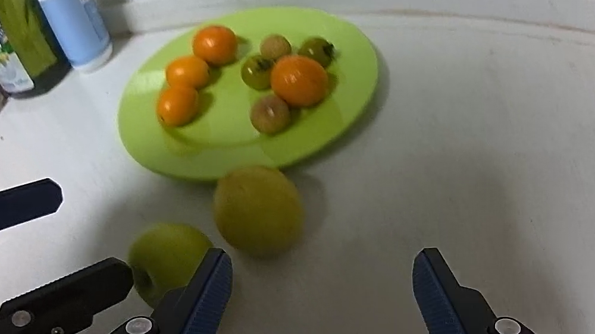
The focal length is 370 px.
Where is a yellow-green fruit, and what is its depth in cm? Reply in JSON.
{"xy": [259, 212], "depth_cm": 18.0}
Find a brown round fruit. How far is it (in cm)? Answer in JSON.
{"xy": [269, 113], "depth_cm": 24.6}
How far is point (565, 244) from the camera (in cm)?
18.8
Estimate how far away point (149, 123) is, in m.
0.275
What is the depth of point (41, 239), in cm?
22.3
